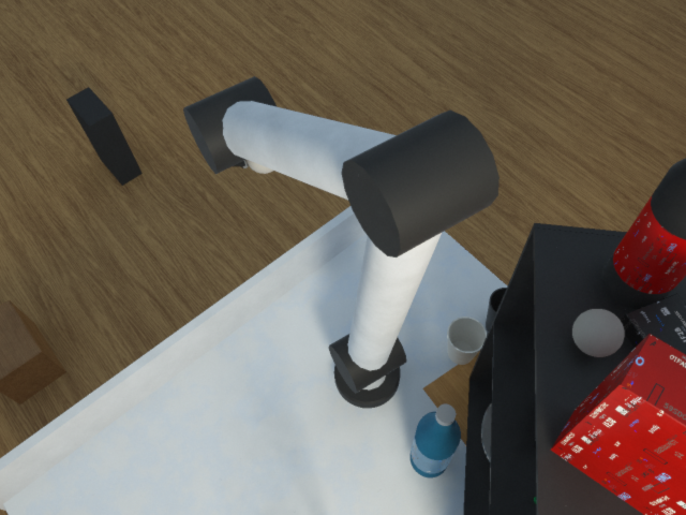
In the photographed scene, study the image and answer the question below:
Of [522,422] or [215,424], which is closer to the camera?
[522,422]

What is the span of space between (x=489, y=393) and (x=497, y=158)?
5.095 ft

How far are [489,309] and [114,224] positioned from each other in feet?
5.769

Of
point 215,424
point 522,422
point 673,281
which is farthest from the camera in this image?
point 215,424

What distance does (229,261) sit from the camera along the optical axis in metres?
2.401

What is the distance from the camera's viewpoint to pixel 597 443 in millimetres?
572

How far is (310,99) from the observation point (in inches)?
111.34

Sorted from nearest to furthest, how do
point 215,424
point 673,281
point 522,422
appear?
point 673,281 < point 522,422 < point 215,424

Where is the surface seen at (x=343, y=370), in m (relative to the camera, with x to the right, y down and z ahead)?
(0.001, 0.217, 1.185)

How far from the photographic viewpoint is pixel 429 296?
140.4 cm

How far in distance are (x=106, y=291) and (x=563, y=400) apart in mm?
2025

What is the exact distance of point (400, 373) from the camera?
4.202ft

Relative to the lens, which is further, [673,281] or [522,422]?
[522,422]

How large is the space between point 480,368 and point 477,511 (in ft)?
0.871

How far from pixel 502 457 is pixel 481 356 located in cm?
27.2

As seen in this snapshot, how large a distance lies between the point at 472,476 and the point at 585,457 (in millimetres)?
626

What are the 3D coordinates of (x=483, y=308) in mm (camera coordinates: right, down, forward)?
(315, 114, 1385)

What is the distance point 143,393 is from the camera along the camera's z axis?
1283mm

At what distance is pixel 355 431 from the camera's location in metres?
1.254

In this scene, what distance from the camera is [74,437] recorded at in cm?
121.5

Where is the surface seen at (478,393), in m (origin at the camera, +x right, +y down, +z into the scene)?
(0.280, 0.280, 1.278)

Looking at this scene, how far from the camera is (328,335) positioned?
1364 millimetres
